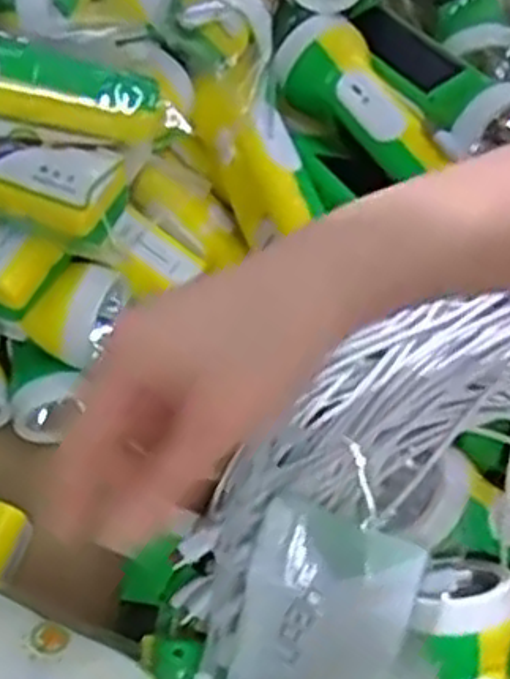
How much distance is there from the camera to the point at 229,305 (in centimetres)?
37.0

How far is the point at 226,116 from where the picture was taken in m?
0.546

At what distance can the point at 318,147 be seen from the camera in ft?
1.881

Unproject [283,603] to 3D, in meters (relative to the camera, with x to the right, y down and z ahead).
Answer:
(0.012, 0.113, 0.404)

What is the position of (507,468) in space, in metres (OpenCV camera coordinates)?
(0.115, 0.060, 0.447)

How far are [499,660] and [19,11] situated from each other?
36.7 cm

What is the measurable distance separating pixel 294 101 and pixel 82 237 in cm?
18.4

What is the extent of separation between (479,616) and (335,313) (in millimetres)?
152

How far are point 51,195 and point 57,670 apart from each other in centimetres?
20.9

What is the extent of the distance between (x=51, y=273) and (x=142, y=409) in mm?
171

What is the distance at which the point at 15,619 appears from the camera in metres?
0.415

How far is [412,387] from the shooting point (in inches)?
16.60

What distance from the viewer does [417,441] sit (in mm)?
419

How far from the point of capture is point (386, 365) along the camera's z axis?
428 millimetres

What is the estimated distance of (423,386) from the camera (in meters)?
0.421

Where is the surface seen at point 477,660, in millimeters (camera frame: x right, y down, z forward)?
(96, 138, 409)

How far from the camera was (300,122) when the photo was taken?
57.7cm
